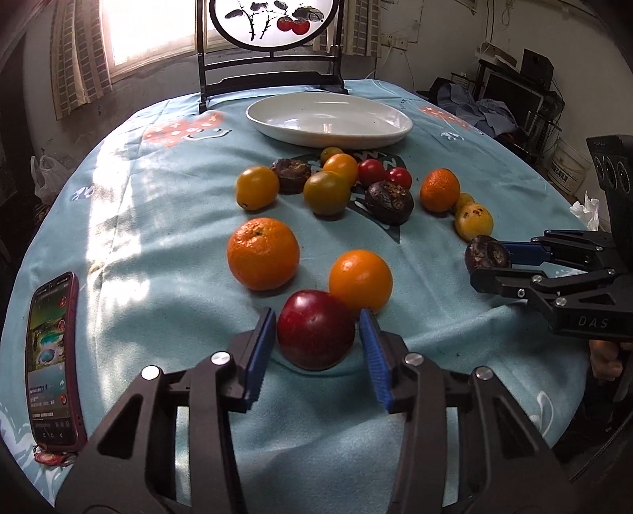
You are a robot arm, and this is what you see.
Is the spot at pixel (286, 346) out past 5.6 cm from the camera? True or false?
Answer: True.
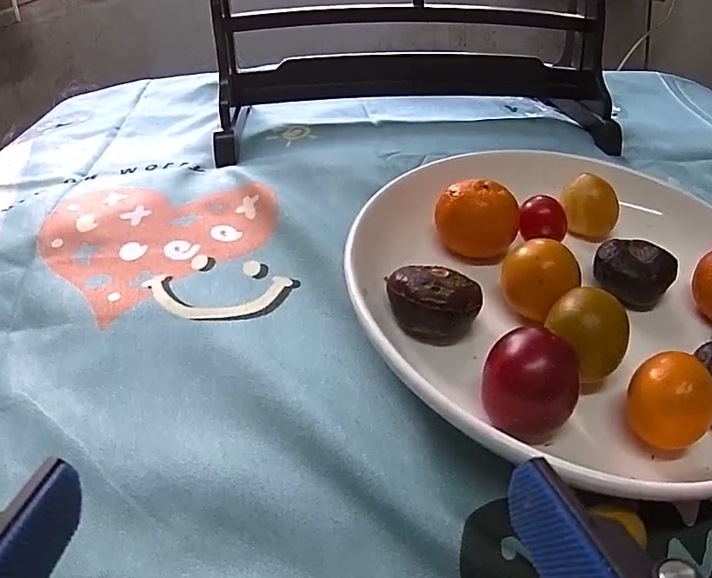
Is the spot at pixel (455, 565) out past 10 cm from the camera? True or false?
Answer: True.
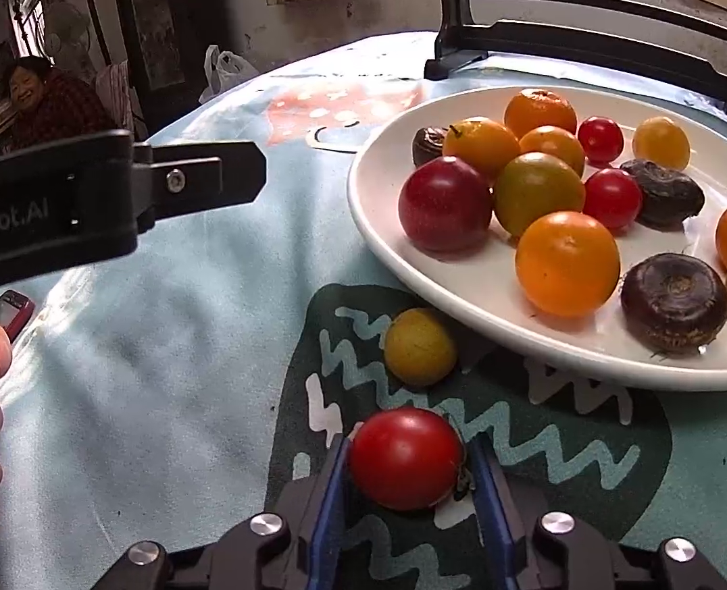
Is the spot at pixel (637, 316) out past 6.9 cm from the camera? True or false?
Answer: True.
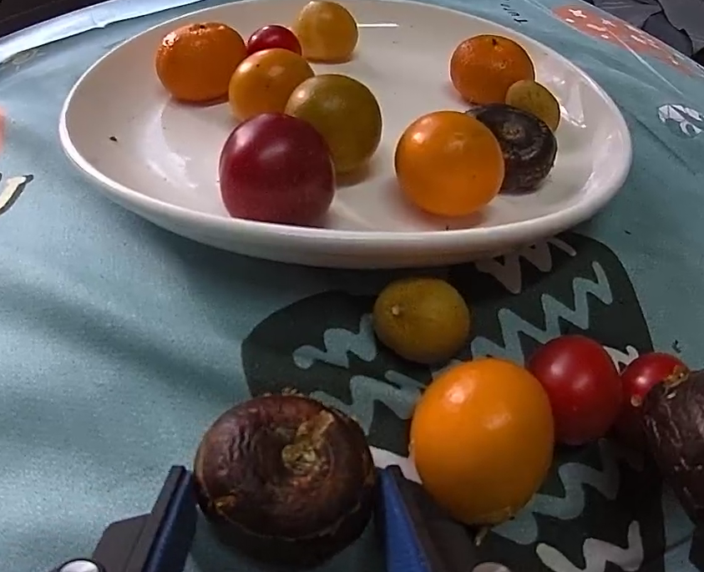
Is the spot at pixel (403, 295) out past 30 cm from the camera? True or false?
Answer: False.
